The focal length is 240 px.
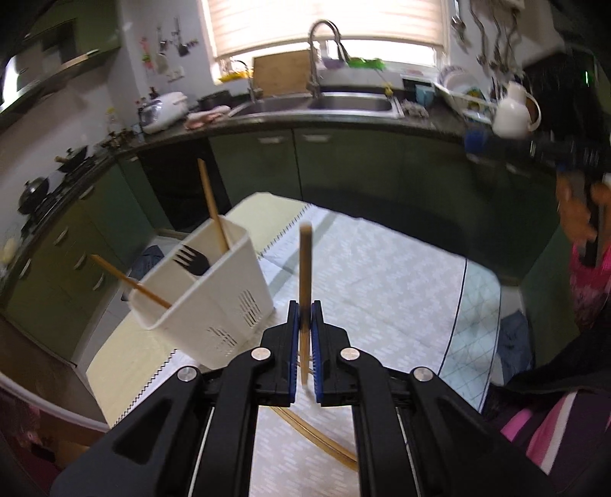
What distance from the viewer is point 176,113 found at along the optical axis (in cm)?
108.5

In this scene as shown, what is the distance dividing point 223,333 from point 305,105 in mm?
973

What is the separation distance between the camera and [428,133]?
0.62 m

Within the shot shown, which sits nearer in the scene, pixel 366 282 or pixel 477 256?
pixel 366 282

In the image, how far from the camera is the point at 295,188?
982 millimetres

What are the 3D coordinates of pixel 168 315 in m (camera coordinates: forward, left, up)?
(0.173, 0.116, -0.056)

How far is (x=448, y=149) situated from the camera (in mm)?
627

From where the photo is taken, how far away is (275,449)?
0.20m

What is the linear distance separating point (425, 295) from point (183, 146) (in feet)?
3.75

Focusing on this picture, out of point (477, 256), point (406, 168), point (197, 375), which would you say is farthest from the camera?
point (477, 256)

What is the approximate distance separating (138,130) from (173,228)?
0.91 metres

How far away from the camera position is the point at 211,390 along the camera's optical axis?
0.07 metres

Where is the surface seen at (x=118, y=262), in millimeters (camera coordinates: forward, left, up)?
(1306, 1335, -81)

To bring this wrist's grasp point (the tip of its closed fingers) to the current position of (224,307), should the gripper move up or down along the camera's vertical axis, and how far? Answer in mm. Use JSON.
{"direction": "down", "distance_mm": 25}

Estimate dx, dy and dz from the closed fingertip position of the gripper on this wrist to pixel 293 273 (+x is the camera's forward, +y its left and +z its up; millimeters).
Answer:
(253, 17, -2)

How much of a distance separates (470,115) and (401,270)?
707 mm

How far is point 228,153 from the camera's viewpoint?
3.042ft

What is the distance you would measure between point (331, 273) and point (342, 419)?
22.2cm

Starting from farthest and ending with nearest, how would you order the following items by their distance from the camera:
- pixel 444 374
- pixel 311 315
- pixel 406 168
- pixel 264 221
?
pixel 406 168, pixel 264 221, pixel 444 374, pixel 311 315

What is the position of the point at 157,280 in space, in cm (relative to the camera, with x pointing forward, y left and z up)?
(21.2, 15.4, -3.1)

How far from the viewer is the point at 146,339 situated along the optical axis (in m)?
0.32

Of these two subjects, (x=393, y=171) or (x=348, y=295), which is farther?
(x=393, y=171)

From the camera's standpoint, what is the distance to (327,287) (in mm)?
358

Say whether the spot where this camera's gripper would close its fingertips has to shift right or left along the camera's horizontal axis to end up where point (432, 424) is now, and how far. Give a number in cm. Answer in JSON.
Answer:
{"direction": "right", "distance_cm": 3.6}

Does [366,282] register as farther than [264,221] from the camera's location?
No

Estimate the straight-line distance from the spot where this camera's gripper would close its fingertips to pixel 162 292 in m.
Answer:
0.17

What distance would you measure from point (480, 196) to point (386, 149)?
1.365 feet
